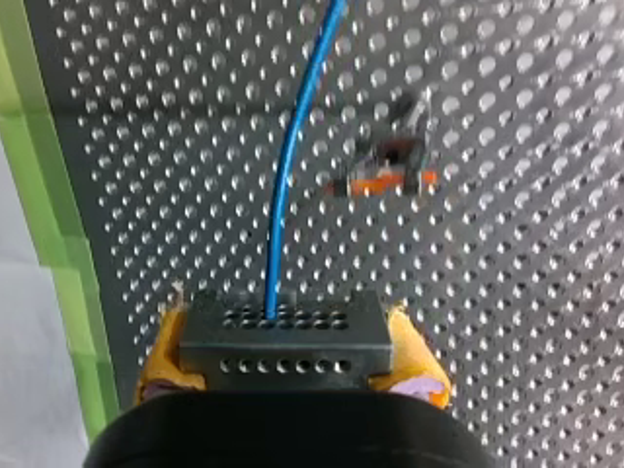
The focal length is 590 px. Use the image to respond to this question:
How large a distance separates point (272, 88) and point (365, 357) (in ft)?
0.946

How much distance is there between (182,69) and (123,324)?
0.700 ft

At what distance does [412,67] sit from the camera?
1.144 feet

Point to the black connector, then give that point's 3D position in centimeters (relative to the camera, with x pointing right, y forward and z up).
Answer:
[285,330], at (-0.5, 11.3, -1.9)

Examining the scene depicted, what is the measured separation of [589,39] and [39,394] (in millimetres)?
514

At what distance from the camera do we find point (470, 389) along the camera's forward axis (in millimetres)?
416

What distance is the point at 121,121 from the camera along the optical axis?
404mm

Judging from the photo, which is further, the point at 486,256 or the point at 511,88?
the point at 486,256

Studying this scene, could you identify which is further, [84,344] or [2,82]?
[84,344]

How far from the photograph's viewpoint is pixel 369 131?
36.9cm

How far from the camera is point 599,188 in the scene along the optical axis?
13.77 inches

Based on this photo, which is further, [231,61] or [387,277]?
[387,277]

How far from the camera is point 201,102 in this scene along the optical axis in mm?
385

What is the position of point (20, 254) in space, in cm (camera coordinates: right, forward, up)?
(-23.9, 46.9, -1.7)

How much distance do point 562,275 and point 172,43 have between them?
0.284 meters

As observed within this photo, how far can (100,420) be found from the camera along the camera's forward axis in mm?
517

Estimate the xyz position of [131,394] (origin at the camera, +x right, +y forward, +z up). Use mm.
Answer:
(-156, 497, -139)

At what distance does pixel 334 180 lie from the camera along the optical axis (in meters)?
0.379

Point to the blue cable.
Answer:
(285, 176)
